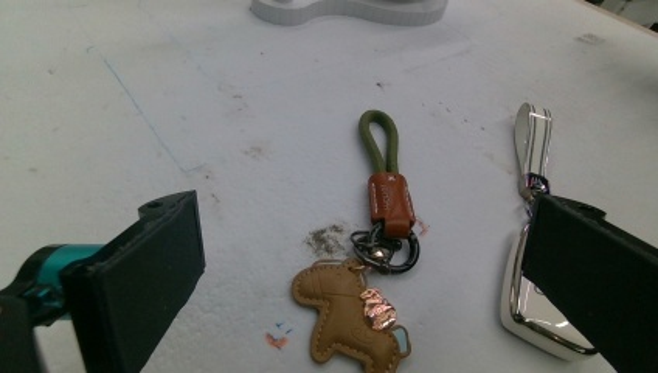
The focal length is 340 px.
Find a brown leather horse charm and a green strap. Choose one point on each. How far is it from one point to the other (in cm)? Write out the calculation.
Brown leather horse charm: at (329, 283), depth ≈ 15.2 cm
Green strap: at (376, 117), depth ≈ 24.0 cm
Gap across the image ≈ 9.9 cm
Depth gap = 24.0 − 15.2 = 8.8 cm
Distance = √(gap across the image² + depth gap²) = √(9.9² + 8.8²) = 13.2 cm
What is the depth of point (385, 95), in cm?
26.7
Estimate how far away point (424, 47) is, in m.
0.335
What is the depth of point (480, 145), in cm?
24.7
